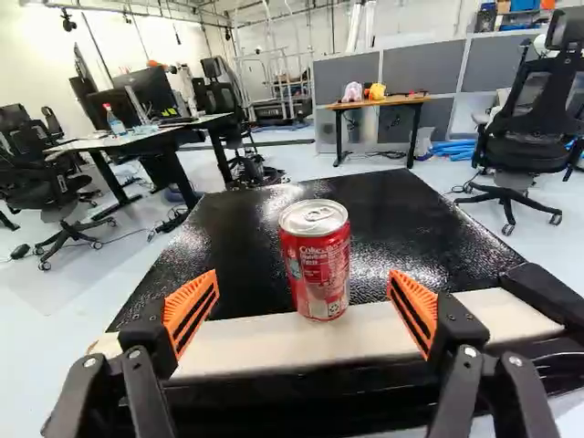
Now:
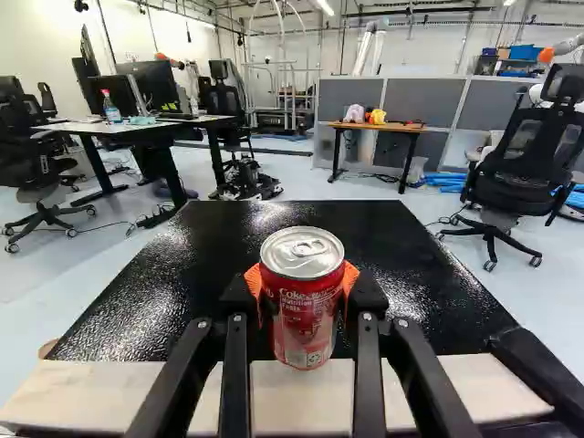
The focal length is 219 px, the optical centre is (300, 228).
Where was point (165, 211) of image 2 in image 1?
[180, 214]
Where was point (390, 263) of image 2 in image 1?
[401, 224]
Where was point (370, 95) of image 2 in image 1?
[367, 70]
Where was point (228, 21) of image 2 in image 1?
[213, 16]
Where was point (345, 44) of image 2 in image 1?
[335, 20]
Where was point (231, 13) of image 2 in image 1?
[215, 8]
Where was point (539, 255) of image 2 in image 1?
[559, 212]
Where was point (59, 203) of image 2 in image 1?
[81, 219]
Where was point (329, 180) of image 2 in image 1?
[335, 164]
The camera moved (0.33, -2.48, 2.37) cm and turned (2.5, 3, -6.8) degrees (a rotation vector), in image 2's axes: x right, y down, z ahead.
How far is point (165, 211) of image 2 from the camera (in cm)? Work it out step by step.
Match in image 1: (180, 214)
Lens distortion: small
Corrected for the turn = (180, 214) rotated by (-2.5, -3, 6.8) degrees = (167, 208)
Shift in y = 208 - 211 = -3 px, too small to triangulate
Depth by eye: about 197.8 cm
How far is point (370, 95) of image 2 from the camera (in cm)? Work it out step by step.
Match in image 1: (367, 70)
Lens distortion: small
Corrected for the turn = (367, 70) rotated by (-2.5, -3, 6.8) degrees = (370, 94)
Shift in y = 94 - 95 = -1 px, too small to triangulate
Depth by eye: about 264.1 cm
